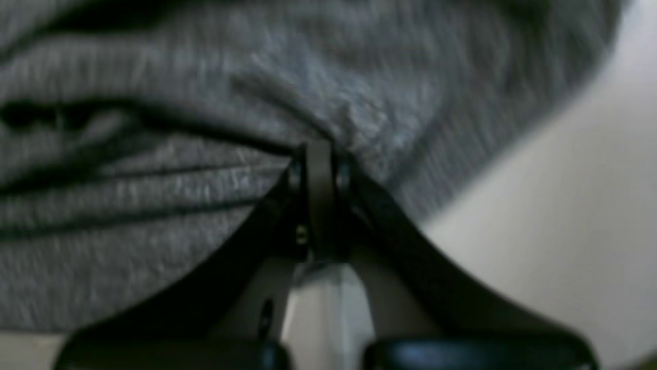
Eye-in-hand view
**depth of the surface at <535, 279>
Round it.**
12 centimeters

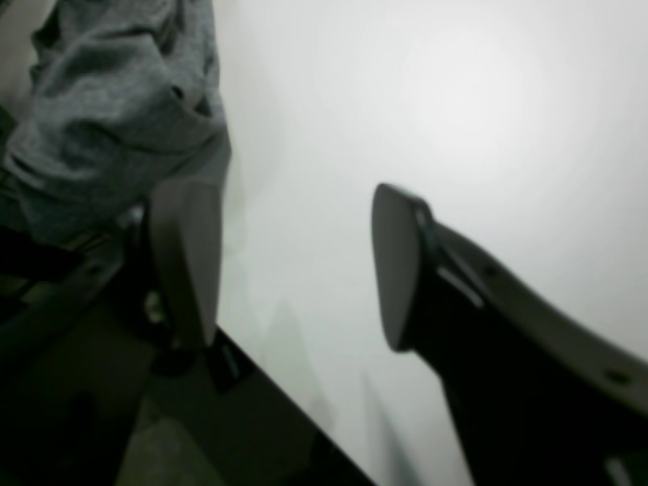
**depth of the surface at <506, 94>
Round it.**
20 centimeters

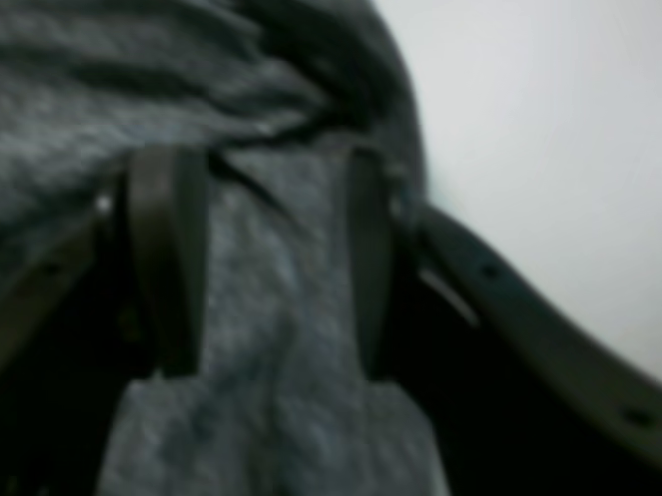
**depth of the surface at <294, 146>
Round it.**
15 centimeters

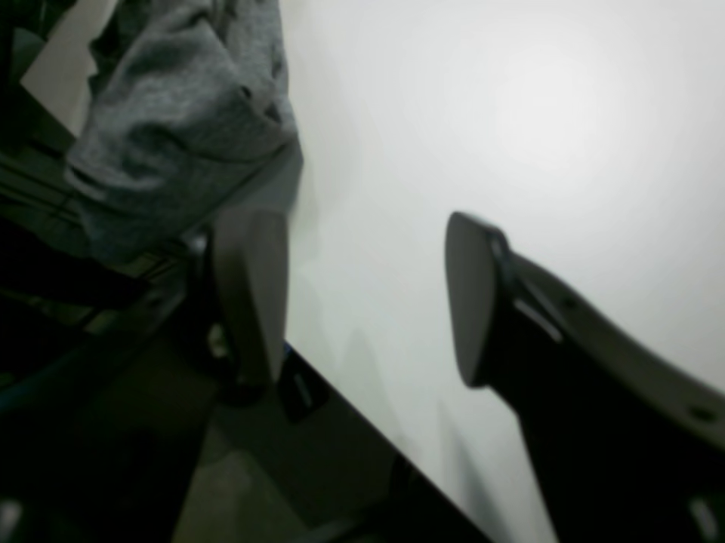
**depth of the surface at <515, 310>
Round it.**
8 centimeters

